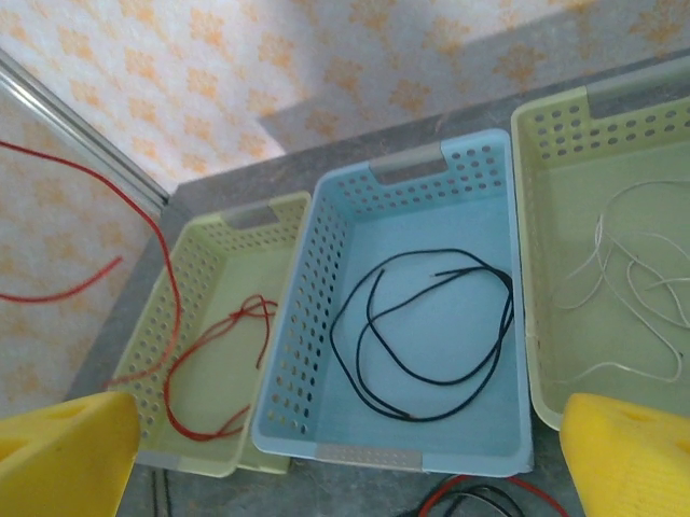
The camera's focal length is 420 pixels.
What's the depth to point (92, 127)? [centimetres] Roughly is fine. 75 cm.
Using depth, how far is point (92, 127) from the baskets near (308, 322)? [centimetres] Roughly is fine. 62 cm.
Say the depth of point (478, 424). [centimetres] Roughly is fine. 34 cm.
